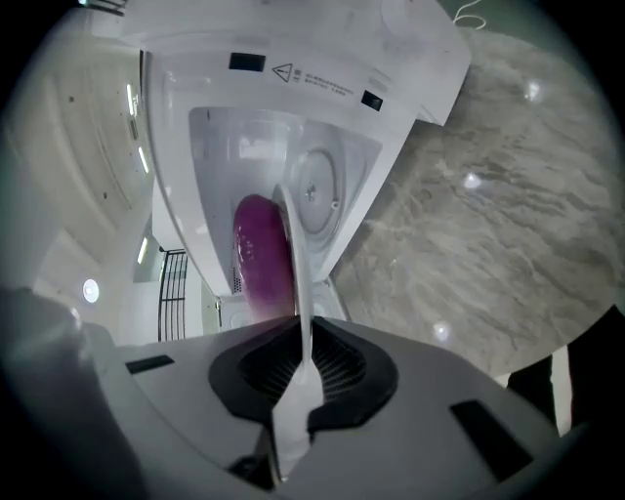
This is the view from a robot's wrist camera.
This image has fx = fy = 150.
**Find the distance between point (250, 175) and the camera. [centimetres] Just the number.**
34.5

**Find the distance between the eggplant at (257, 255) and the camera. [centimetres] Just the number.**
10.9

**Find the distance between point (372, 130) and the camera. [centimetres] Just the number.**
11.8

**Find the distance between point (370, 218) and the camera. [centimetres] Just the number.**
21.4

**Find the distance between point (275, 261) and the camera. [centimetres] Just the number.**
11.1

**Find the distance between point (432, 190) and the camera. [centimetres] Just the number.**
12.6

